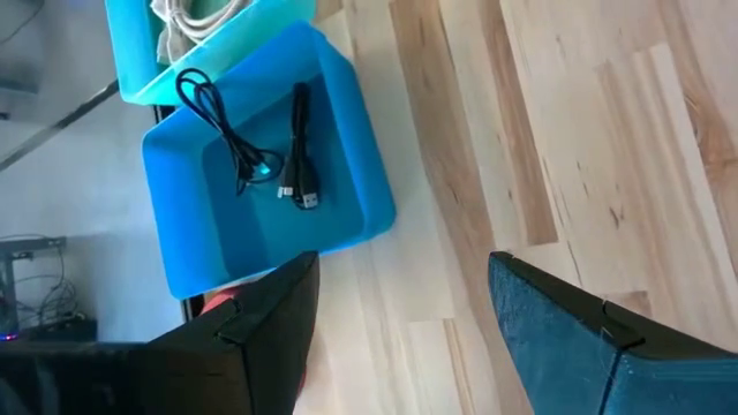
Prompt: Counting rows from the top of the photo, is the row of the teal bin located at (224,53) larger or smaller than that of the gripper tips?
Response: Smaller.

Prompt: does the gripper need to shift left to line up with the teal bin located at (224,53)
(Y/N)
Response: Y.

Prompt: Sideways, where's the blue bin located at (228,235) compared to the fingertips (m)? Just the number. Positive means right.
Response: -0.180

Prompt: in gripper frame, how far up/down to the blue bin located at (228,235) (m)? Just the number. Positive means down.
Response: 0.122

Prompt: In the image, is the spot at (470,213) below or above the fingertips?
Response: Above.

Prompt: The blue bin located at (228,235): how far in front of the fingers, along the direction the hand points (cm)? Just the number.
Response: 30.4

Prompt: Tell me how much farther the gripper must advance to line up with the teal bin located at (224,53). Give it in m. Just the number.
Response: 0.313

